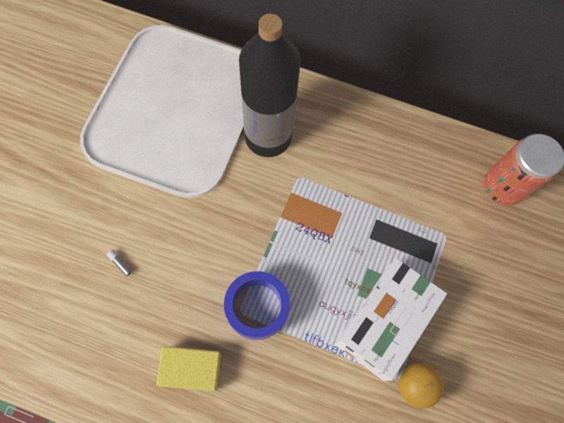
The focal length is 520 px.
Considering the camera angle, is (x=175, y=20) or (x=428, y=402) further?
(x=175, y=20)

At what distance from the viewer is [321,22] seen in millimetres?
1083

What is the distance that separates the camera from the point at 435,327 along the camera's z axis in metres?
0.851

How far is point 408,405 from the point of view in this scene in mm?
811

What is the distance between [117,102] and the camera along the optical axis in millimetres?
961

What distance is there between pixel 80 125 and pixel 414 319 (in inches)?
26.58

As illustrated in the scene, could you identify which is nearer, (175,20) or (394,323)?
(394,323)

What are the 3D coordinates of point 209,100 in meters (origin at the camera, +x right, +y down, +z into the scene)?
(-0.136, -0.208, 0.969)

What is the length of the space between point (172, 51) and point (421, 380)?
73.8 centimetres

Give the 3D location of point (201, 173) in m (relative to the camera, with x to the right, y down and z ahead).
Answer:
(-0.144, -0.069, 0.921)

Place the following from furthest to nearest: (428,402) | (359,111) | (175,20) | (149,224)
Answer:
(175,20), (359,111), (149,224), (428,402)

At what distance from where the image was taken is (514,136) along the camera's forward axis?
3.948 ft

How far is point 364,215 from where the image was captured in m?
0.909

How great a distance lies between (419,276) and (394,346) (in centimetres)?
11.8

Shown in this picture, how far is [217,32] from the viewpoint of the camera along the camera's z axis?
124.9 cm

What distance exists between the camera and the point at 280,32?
2.177 feet

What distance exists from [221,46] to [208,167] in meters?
0.253
